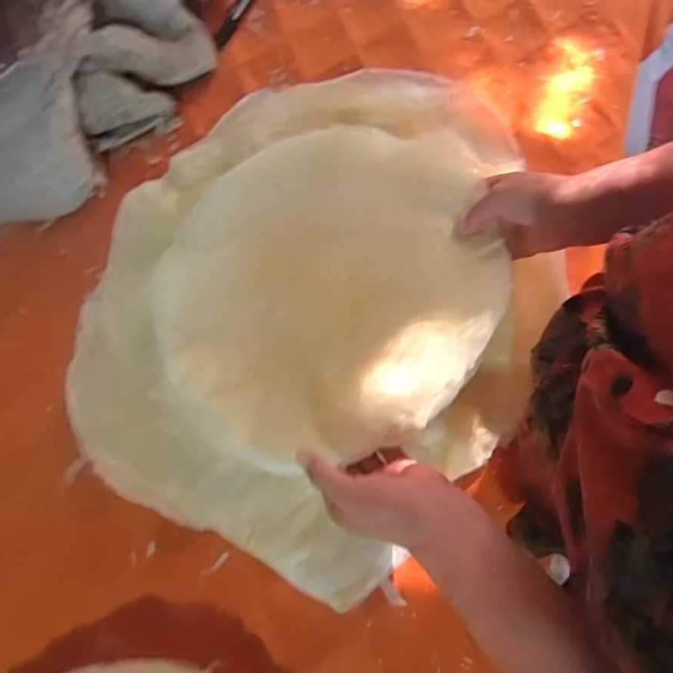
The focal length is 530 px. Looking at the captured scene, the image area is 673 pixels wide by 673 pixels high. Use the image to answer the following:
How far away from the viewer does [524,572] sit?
1.209ft

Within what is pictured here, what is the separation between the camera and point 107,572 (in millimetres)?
573

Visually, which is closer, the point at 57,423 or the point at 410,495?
the point at 410,495

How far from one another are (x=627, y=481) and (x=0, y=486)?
0.630 m

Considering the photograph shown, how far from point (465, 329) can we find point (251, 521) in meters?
0.287

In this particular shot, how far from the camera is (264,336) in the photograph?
0.564 meters

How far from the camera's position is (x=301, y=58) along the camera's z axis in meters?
0.737

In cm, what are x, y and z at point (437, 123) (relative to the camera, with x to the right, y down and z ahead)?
(12.9, -26.5, 64.4)

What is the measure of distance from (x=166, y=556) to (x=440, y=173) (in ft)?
1.594

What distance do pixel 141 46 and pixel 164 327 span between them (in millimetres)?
406

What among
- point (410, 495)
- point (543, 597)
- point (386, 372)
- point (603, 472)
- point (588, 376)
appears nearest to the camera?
point (603, 472)

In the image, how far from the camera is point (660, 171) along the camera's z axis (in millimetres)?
391

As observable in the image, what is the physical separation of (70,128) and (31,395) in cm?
32.1

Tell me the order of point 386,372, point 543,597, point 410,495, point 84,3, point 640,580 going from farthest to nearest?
point 84,3, point 386,372, point 410,495, point 543,597, point 640,580

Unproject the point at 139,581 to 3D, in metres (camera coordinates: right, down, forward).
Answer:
(-0.193, 0.246, 0.566)

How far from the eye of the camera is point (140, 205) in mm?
651

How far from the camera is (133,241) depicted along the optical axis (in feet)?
2.105

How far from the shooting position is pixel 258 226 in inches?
23.52

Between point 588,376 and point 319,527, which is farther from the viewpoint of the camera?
point 319,527

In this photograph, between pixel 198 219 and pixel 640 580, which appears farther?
pixel 198 219

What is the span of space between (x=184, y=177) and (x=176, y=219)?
55 mm

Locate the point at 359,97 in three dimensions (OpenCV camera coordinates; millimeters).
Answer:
(33, -298, 657)

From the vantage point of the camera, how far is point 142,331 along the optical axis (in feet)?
2.004
